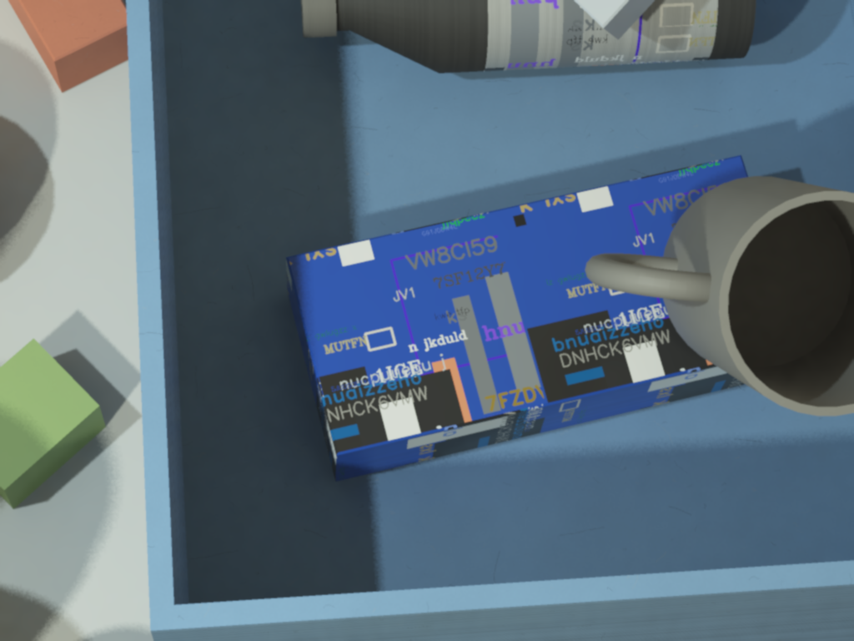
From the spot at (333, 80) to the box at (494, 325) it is 13.8 centimeters.
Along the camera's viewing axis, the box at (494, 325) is 87.2 centimeters out.
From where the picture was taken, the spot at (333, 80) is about 94.3 centimeters away.
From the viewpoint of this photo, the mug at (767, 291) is 86.5 centimeters away.
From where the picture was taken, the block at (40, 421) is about 86.5 centimeters away.
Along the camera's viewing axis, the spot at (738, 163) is 89.8 centimeters out.
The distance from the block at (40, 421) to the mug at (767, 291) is 27.5 centimeters.
